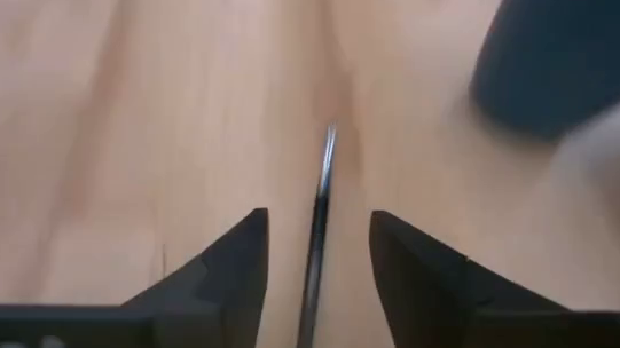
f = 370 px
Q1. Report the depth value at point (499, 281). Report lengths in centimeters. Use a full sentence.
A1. Point (499, 281) lies at roughly 6.7cm from the camera.

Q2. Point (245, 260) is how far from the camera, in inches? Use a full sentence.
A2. Point (245, 260) lies at roughly 2.9in from the camera.

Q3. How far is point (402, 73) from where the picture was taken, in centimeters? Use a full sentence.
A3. Point (402, 73) has a depth from the camera of 20.9cm.

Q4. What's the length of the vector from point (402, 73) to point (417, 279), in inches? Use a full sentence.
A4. In the real scene, point (402, 73) and point (417, 279) are separated by 6.2in, point to point.

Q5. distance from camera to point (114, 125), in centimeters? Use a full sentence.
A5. Point (114, 125) appears at a camera distance of 17.4cm.

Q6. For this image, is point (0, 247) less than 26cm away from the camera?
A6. Yep

